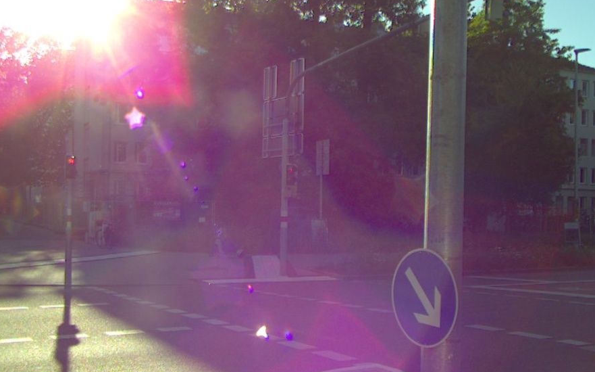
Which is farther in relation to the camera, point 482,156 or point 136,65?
point 136,65

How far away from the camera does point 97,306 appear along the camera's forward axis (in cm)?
1043

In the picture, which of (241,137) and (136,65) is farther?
(136,65)

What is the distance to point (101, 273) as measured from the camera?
652 inches

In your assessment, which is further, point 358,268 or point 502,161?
point 502,161

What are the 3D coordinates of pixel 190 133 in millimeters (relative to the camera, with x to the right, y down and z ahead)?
(-4681, -2182, 28571)

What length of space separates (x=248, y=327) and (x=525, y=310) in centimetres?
459

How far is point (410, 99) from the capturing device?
3073cm

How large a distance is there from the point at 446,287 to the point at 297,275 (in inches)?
541

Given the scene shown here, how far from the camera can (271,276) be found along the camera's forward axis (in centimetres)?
1723

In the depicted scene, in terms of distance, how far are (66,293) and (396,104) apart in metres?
20.9

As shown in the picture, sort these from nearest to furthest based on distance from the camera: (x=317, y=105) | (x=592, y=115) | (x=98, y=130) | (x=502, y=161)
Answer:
(x=317, y=105) → (x=502, y=161) → (x=98, y=130) → (x=592, y=115)

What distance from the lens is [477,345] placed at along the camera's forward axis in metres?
7.76

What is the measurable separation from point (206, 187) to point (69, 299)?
18.4 meters

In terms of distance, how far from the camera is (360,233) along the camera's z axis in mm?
26650

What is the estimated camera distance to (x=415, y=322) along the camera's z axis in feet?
14.4

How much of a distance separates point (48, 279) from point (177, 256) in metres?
6.56

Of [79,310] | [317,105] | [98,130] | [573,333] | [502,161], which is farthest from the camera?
[98,130]

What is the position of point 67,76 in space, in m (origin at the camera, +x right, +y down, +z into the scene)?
(-26.50, -12.20, 74.10)

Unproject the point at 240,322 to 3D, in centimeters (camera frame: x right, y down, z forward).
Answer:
(-80, 181, 909)

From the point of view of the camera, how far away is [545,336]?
8275 millimetres

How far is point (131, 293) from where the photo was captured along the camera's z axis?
40.7 feet

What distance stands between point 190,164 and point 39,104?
146ft
